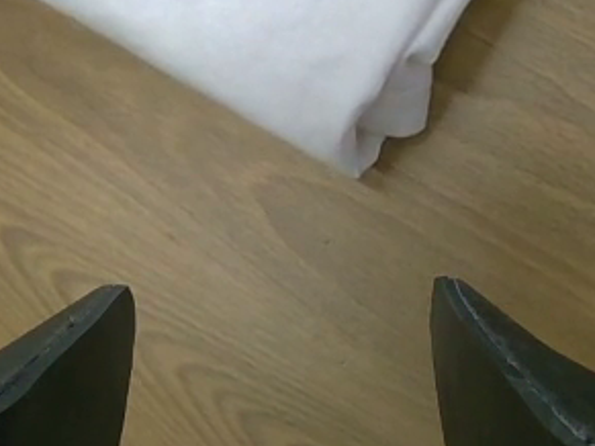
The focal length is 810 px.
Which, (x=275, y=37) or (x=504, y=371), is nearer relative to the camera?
(x=504, y=371)

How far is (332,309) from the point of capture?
25.7cm

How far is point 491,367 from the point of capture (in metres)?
0.102

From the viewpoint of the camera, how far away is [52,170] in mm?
297

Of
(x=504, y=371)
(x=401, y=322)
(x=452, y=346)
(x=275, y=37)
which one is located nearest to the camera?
(x=504, y=371)

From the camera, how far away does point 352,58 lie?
0.706 feet

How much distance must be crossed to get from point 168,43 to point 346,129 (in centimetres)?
6.0

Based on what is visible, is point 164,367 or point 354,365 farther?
point 164,367

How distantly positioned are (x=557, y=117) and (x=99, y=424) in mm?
159

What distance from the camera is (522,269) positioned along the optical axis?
234 millimetres

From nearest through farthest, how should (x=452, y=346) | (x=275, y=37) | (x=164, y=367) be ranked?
(x=452, y=346)
(x=275, y=37)
(x=164, y=367)

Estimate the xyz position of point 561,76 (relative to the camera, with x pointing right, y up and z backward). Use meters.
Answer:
(0.075, 0.042, -0.228)

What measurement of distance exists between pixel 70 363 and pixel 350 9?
138mm

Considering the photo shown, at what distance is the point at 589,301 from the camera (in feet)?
0.745

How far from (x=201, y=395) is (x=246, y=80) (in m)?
0.111

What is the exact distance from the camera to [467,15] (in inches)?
9.36

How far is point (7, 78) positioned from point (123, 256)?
8.4cm

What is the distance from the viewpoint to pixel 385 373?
0.822ft

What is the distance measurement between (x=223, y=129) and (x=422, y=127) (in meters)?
0.068

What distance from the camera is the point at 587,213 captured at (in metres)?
0.226

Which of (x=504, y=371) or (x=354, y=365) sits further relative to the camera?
(x=354, y=365)

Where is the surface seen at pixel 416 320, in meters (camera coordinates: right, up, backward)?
(0.036, -0.029, -0.246)

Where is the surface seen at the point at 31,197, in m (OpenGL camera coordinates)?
(-0.099, 0.010, -0.301)
